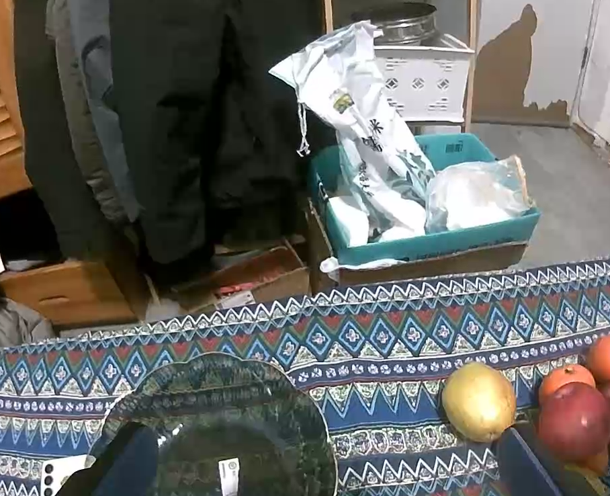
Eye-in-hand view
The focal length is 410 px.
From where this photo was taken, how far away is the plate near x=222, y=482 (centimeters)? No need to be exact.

about 34 centimeters

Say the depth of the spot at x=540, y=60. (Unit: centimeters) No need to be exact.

about 147 centimeters

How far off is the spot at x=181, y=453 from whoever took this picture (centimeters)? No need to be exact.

about 36 centimeters

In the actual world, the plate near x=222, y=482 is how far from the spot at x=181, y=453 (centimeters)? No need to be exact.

about 5 centimeters

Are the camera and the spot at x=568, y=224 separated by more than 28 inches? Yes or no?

yes

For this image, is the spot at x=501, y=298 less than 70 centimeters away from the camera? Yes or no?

yes

